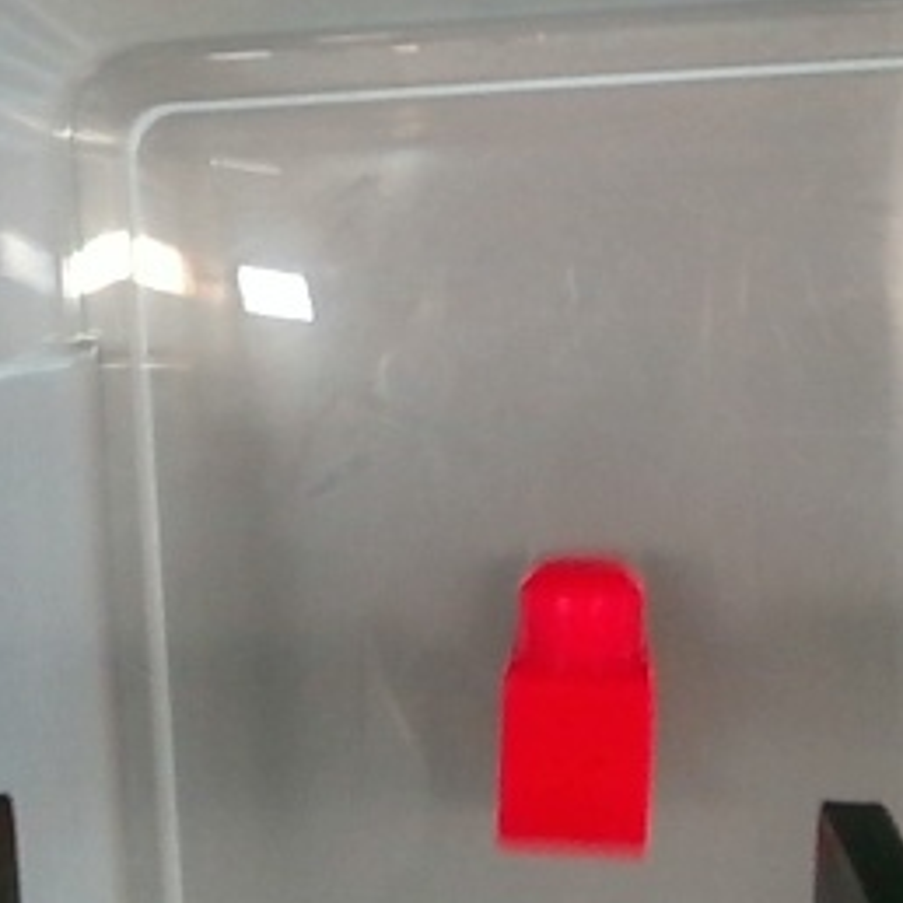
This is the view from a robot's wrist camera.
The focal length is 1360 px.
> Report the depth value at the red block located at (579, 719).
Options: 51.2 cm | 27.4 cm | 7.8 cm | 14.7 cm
27.4 cm
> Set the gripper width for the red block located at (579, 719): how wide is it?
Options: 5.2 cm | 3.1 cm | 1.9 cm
3.1 cm
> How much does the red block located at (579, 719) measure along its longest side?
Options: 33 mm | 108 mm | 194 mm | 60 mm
60 mm
